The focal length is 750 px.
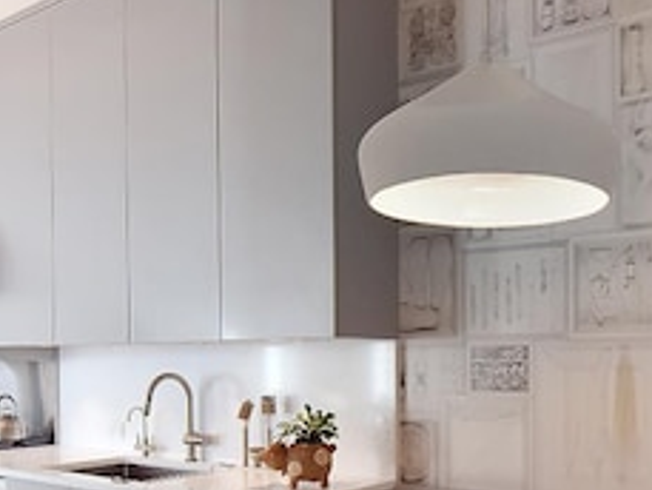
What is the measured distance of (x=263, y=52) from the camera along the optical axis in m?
2.75

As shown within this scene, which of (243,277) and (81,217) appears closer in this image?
(243,277)

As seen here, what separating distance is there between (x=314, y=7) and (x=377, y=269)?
34.0 inches

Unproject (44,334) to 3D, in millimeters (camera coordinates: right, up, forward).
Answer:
(-1216, -432, 3566)

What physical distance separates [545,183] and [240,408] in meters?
1.72

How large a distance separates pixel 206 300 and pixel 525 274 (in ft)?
3.81

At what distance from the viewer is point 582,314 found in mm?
2243

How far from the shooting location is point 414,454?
2.59 m

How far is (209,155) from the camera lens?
2888 mm

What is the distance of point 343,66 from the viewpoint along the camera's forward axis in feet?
8.44

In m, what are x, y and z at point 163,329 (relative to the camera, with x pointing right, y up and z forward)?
(-0.59, -0.34, 2.99)

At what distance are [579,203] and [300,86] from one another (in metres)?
1.17

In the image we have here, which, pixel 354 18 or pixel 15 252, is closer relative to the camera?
pixel 354 18

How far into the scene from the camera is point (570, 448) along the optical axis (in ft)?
7.22

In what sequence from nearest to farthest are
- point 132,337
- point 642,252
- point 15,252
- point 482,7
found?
point 642,252 → point 482,7 → point 132,337 → point 15,252

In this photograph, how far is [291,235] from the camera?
2568 millimetres

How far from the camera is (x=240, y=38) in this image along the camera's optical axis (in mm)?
2834

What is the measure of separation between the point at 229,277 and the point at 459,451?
1019mm

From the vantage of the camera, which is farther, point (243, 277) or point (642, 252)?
point (243, 277)

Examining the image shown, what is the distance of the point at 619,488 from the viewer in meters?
2.08

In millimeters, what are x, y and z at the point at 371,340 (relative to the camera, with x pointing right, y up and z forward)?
(178, -353, 2682)

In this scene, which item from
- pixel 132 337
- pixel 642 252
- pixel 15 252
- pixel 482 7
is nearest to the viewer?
pixel 642 252

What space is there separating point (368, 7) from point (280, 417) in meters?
1.55
